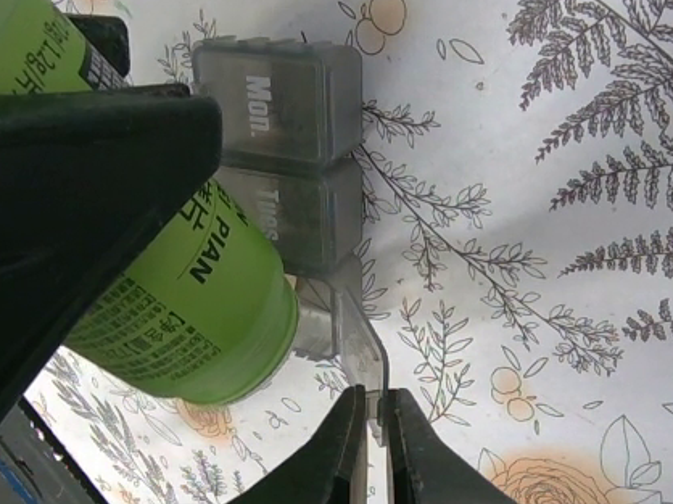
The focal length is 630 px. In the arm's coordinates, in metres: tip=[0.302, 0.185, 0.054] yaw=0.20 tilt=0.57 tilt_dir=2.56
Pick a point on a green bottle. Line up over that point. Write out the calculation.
Green bottle: at (194, 326)
Where the gripper would land: (441, 320)
Error right in the picture ~ -0.032 m
Error up in the picture ~ 0.024 m
Picture right, in the arm's axes = (cos(yaw), sin(yaw)) = (cos(0.20), sin(0.20)) = (0.980, 0.199)
Picture up, in the arm's axes = (-sin(yaw), cos(yaw)) = (-0.199, 0.980)
Move = error right * picture right + error up * picture up = -0.032 * (0.980, 0.199) + 0.024 * (-0.199, 0.980) = (-0.036, 0.017) m
New position = tip + move = (0.302, 0.185) + (-0.036, 0.017) = (0.266, 0.202) m
Distance to move = sqrt((-0.036)**2 + 0.017**2) = 0.040 m
Lined up to begin with (within 0.02 m)? 0.040 >= 0.02, so no
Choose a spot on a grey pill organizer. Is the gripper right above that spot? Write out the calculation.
Grey pill organizer: at (287, 95)
Where the gripper would land: (441, 320)
Error right in the picture ~ -0.033 m
Error up in the picture ~ 0.065 m
Picture right, in the arm's axes = (cos(yaw), sin(yaw)) = (cos(0.20), sin(0.20)) = (0.980, 0.199)
Picture up, in the arm's axes = (-sin(yaw), cos(yaw)) = (-0.199, 0.980)
Move = error right * picture right + error up * picture up = -0.033 * (0.980, 0.199) + 0.065 * (-0.199, 0.980) = (-0.045, 0.057) m
New position = tip + move = (0.302, 0.185) + (-0.045, 0.057) = (0.257, 0.242) m
Distance to move = sqrt((-0.045)**2 + 0.057**2) = 0.073 m
Lined up (within 0.02 m)? 0.073 >= 0.02, so no
